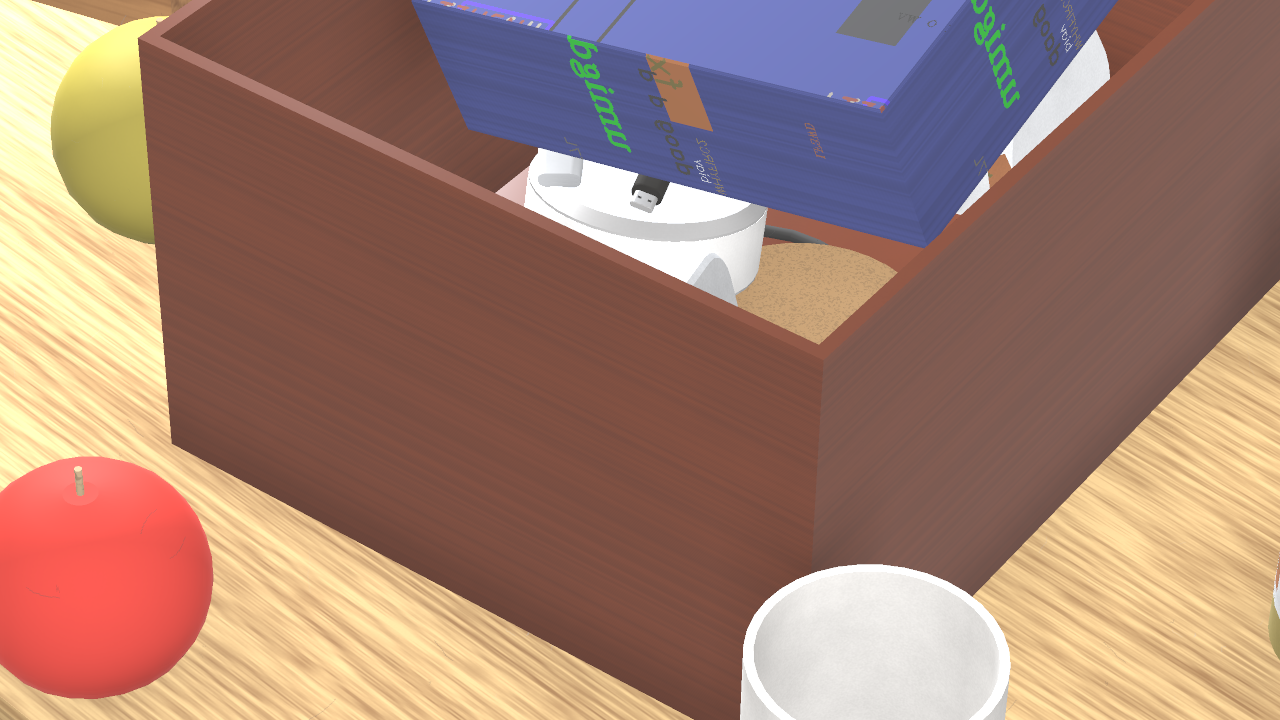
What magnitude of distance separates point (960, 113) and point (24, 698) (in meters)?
0.351

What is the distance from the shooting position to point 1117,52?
1.492 m

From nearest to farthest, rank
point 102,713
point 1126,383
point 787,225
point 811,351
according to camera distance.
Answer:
point 811,351 < point 102,713 < point 1126,383 < point 787,225

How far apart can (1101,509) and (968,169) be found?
0.141 metres

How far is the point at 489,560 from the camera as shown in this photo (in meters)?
1.260

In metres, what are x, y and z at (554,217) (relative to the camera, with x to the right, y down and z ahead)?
(-0.030, -0.049, 1.347)

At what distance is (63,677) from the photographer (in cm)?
120.7

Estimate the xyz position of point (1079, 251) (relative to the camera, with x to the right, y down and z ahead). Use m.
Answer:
(0.140, -0.034, 1.240)

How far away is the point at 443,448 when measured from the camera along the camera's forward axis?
1.243 meters

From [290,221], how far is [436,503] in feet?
0.346

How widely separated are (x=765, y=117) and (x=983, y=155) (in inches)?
2.86

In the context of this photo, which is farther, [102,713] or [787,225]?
[787,225]

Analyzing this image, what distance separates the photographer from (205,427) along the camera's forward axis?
1318mm

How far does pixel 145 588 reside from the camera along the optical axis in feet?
3.938

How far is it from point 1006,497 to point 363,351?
0.215 metres

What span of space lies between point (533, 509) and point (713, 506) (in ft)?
0.258

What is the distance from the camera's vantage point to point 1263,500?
4.335 feet

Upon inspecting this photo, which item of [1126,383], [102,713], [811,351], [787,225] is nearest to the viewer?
[811,351]

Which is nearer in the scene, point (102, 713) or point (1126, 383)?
point (102, 713)

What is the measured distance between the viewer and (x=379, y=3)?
132.4cm

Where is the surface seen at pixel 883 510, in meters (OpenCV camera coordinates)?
(0.074, 0.046, 1.191)

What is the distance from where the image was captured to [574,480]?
3.970 feet

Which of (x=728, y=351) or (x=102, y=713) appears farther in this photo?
(x=102, y=713)
